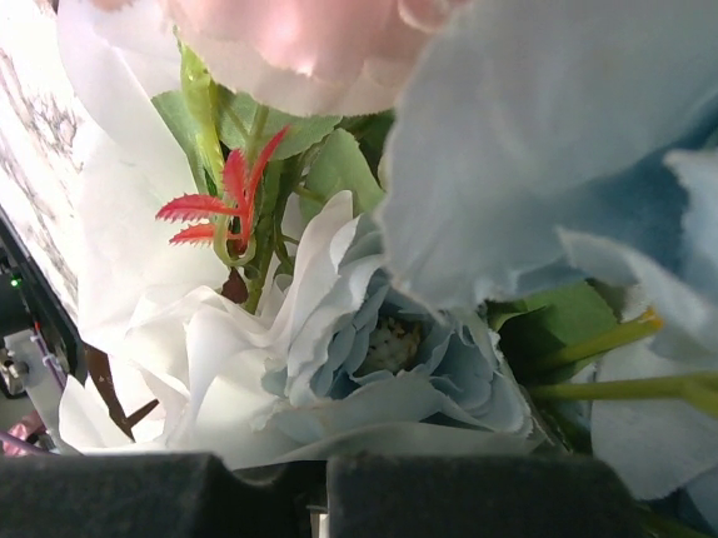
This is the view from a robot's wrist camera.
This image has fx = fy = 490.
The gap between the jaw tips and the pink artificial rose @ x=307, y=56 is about 113 millimetres.
